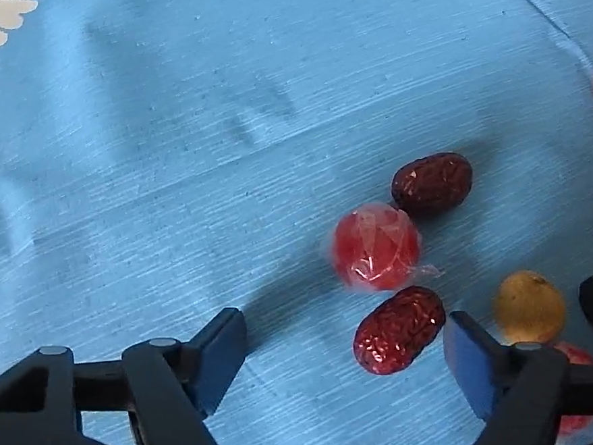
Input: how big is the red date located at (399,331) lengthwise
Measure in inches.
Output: 1.3 inches
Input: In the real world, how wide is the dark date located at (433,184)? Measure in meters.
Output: 0.022 meters
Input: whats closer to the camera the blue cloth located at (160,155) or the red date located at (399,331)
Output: The red date
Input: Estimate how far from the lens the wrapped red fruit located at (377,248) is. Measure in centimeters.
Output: 15.8 centimeters
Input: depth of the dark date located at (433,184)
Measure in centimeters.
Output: 18.0 centimeters
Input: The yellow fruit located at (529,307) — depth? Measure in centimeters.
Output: 15.6 centimeters
